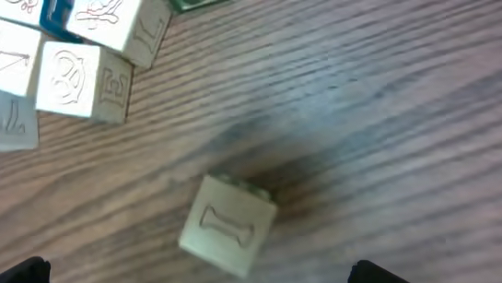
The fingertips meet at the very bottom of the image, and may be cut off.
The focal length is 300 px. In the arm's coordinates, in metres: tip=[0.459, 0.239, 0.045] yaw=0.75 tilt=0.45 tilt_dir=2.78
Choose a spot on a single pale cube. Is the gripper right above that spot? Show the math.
Single pale cube: pixel (228, 226)
Spot straight below the gripper: (217, 255)
Gap right in the image ≈ 0.004 m
Gap up in the image ≈ 0.011 m
Image right, in the arm's axes = (cos(yaw), sin(yaw)) = (cos(0.75), sin(0.75)) = (0.732, 0.682)
Image up, in the arm's axes = (-sin(yaw), cos(yaw)) = (-0.682, 0.732)
Move = gap right × image right + gap up × image up = 0.004 × (0.732, 0.682) + 0.011 × (-0.682, 0.732) = (-0.005, 0.011) m
Target = tip + move = (0.459, 0.239) + (-0.005, 0.011) = (0.454, 0.250) m
Distance to move = √((-0.005)² + 0.011²) = 0.012 m
Lined up (within 0.02 m)? 0.012 < 0.02, so yes
